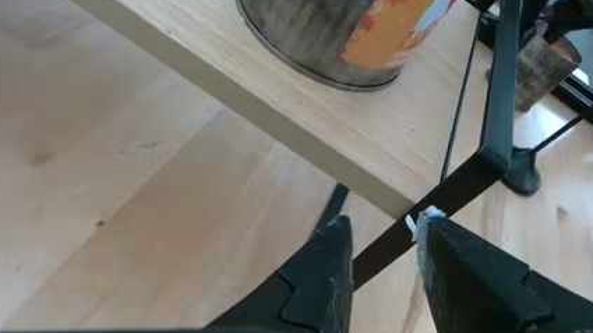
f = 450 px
> Which of these is closer to the viewer: pixel [396, 92] or pixel [191, 307]?
Pixel [396, 92] is the nearer one.
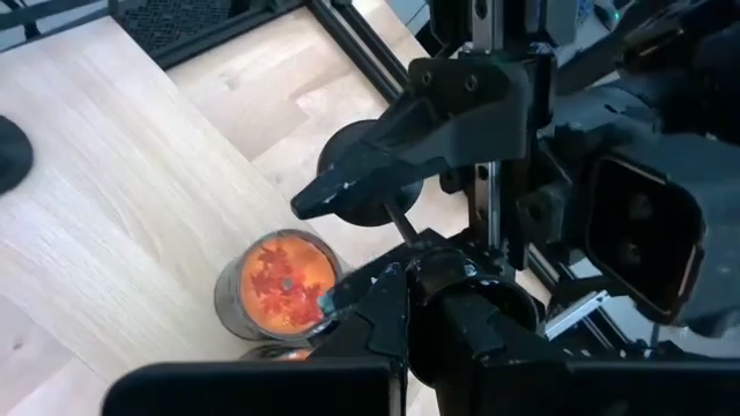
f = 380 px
> Which of these is closer to the viewer: pixel [450, 64] or pixel [705, 236]?
Pixel [705, 236] is the nearer one.
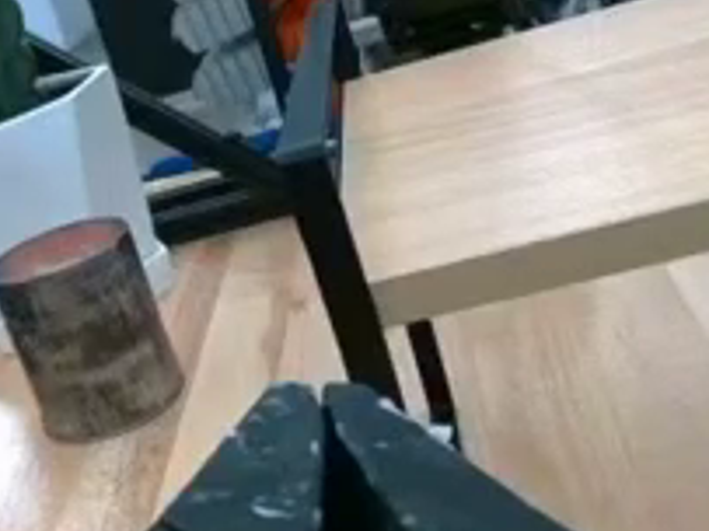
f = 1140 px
> Which of these is closer to the viewer: pixel [312, 204] or pixel [675, 47]?
Pixel [312, 204] is the nearer one.
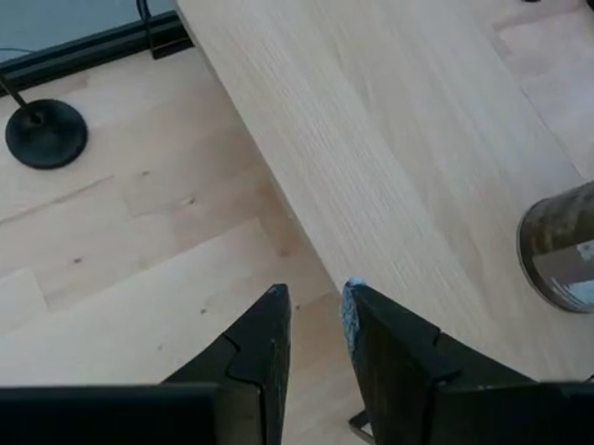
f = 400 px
> Which of these is closer to the viewer: pixel [509, 205] or pixel [301, 260]?
Pixel [509, 205] is the nearer one.
